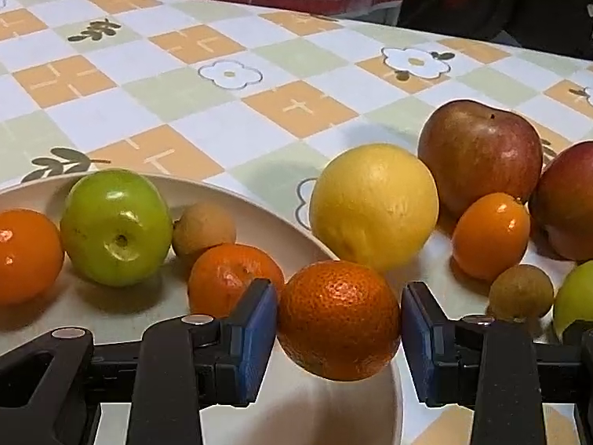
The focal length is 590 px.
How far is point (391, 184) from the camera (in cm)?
24.4
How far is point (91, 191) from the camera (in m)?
0.21
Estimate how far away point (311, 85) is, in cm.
40.3
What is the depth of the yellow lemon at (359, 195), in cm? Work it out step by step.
Physical size ≈ 5.2 cm
Edges: (322, 173), (427, 237)
Size in the image = √((427 - 322)² + (237 - 173)²) = 123 px
Distance = focal length × physical size / size in the image = 590 × 5.2 / 123 = 24.9 cm
